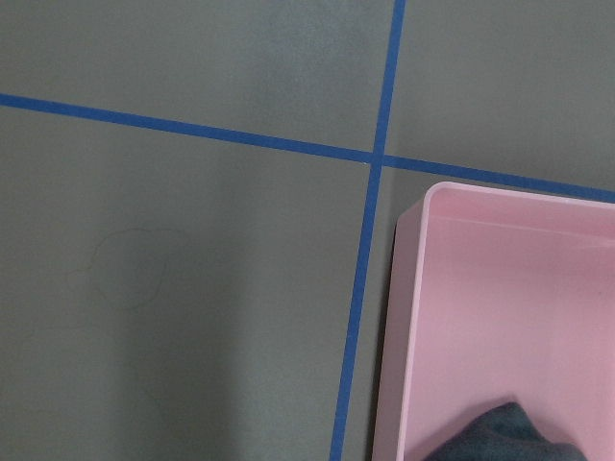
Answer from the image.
Question: Say the depth of the surface at (x=12, y=238).
a: 37.6 centimetres b: 57.1 centimetres c: 86.5 centimetres d: 131.3 centimetres
Answer: a

Question: Please tell me the depth of the surface at (x=327, y=206) as seen from the camera.
a: 336.7 centimetres b: 164.5 centimetres c: 80.4 centimetres d: 39.3 centimetres
Answer: d

Question: Give the depth of the surface at (x=25, y=378) relative to the camera.
a: 94.9 centimetres b: 37.1 centimetres c: 151.7 centimetres d: 59.3 centimetres
Answer: b

Question: For this image, determine the depth of the surface at (x=423, y=346).
a: 21.5 centimetres b: 11.9 centimetres c: 39.0 centimetres d: 70.6 centimetres
Answer: c

Question: Give the depth of the surface at (x=508, y=277) relative to the camera.
a: 11.5 centimetres b: 21.3 centimetres c: 39.8 centimetres
Answer: c

Question: Give me the direct distance from the surface at (x=81, y=279) to the surface at (x=166, y=431).
a: 63.4 centimetres b: 14.8 centimetres c: 30.6 centimetres
Answer: b

Question: Depth to the surface at (x=81, y=279), please.
a: 55.2 centimetres b: 37.8 centimetres
Answer: b

